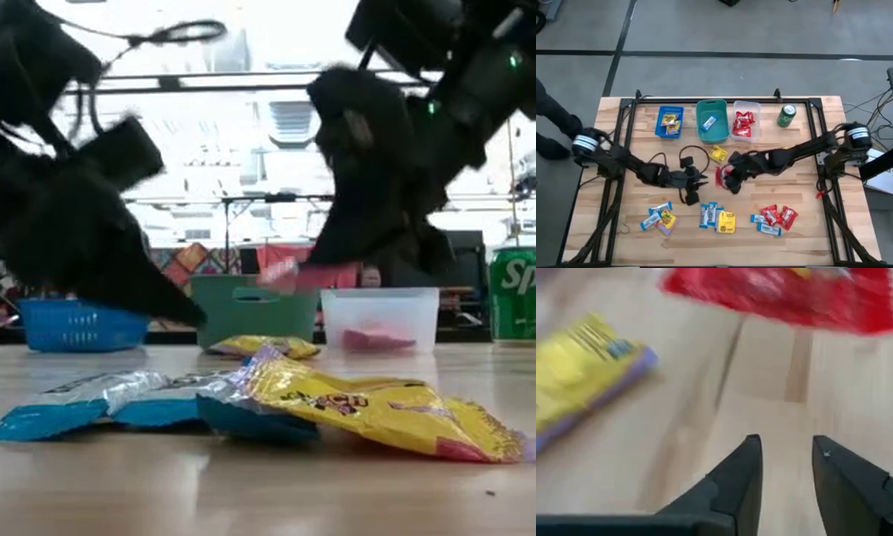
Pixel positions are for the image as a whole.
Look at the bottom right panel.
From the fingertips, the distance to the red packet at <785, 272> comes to 6.0 cm.
